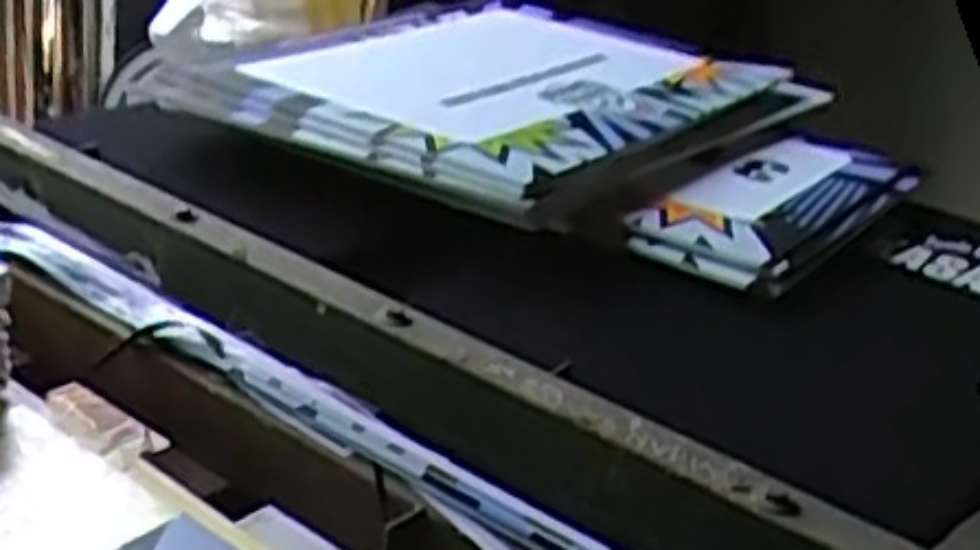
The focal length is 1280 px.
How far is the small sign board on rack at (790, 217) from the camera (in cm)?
118.1
